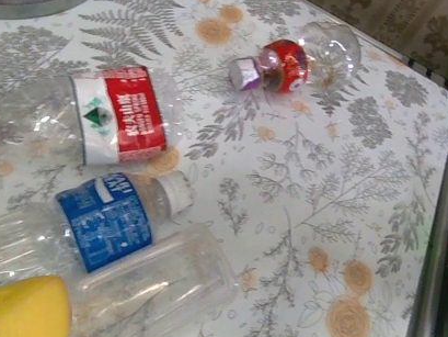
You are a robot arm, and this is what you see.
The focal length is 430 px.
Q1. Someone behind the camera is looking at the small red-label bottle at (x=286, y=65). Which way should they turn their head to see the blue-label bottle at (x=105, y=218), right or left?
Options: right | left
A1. left

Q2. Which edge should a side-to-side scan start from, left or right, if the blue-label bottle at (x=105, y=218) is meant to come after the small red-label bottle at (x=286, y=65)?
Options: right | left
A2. right

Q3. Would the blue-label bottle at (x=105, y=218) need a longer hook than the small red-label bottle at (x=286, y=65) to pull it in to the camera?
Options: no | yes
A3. no

